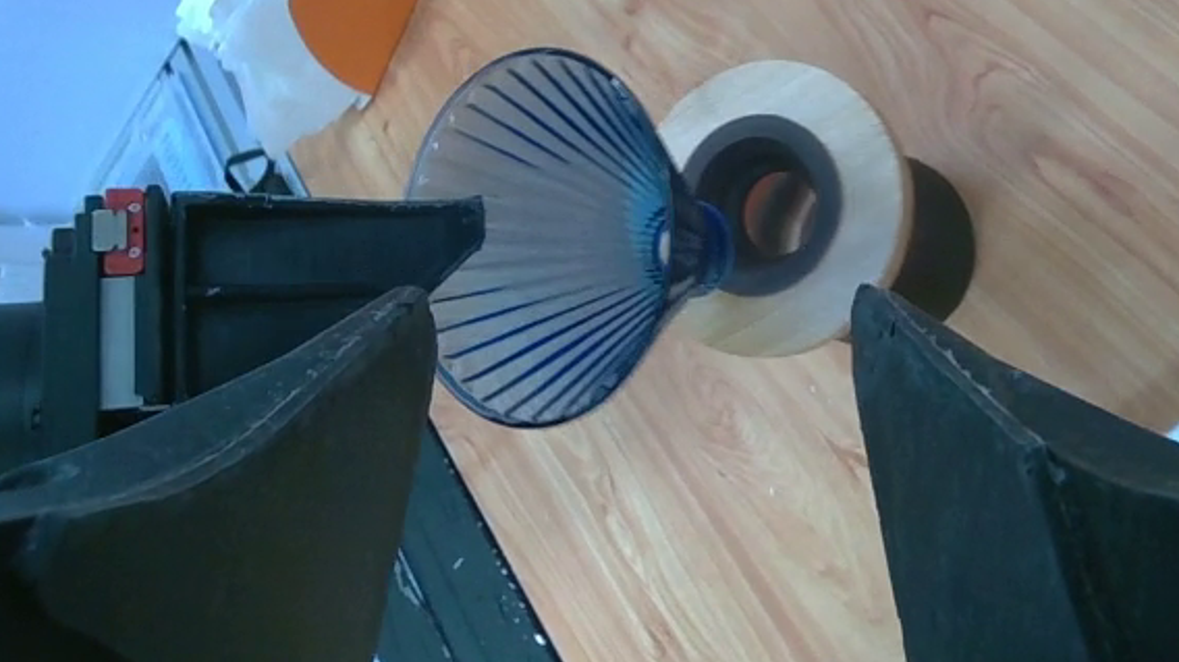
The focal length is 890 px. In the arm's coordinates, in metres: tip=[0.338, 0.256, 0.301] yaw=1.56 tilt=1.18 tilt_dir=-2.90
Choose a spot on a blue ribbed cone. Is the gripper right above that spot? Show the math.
Blue ribbed cone: at (607, 245)
Spot straight below the gripper: (977, 367)
Gap right in the image ≈ -0.056 m
Gap up in the image ≈ 0.028 m
Image right, in the arm's axes = (cos(yaw), sin(yaw)) = (cos(1.56), sin(1.56)) = (0.011, 1.000)
Image up, in the arm's axes = (-sin(yaw), cos(yaw)) = (-1.000, 0.011)
Move = gap right * image right + gap up * image up = -0.056 * (0.011, 1.000) + 0.028 * (-1.000, 0.011) = (-0.029, -0.056) m
Goal = tip + move = (0.338, 0.256) + (-0.029, -0.056) = (0.309, 0.200) m
Distance to move = sqrt((-0.029)^2 + (-0.056)^2) = 0.063 m
Lined up (within 0.02 m)? 0.063 >= 0.02, so no
